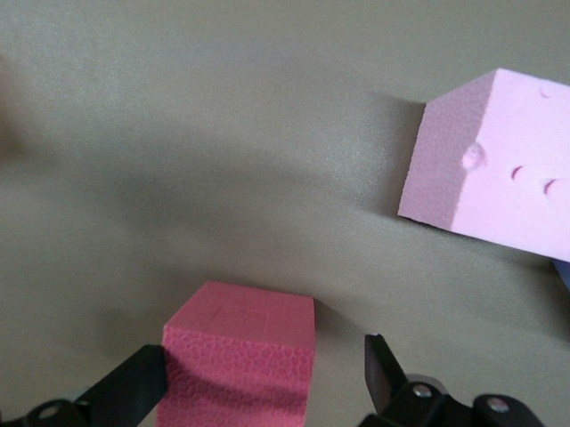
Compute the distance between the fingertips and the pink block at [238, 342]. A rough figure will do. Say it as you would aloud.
four centimetres
